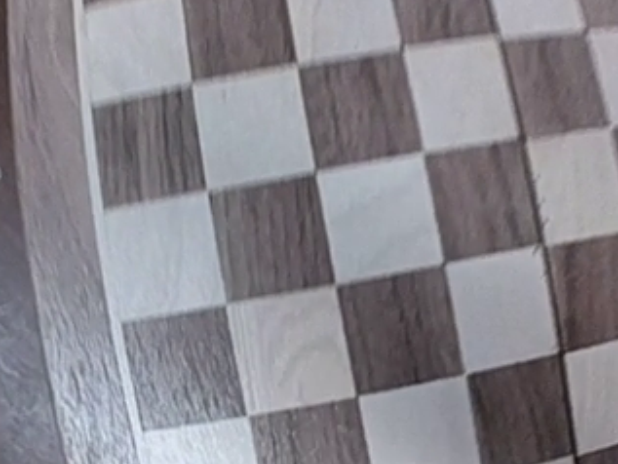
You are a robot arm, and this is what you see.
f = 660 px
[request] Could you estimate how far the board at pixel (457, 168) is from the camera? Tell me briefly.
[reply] Estimated at 7.0 in.
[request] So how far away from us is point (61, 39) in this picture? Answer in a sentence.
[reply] The camera is 7.1 in from point (61, 39).
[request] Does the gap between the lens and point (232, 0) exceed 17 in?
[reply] no
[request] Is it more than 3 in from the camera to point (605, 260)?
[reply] yes
